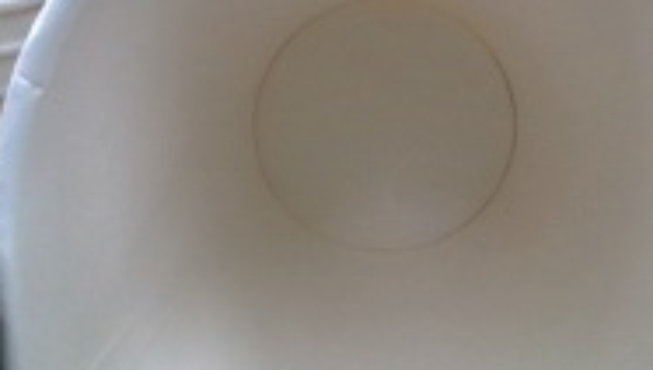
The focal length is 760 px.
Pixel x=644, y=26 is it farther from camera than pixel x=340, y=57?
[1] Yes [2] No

2

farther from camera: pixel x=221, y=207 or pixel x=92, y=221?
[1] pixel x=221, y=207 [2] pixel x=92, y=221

1

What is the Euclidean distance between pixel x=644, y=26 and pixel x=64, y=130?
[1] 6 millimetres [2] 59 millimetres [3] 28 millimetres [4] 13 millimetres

2

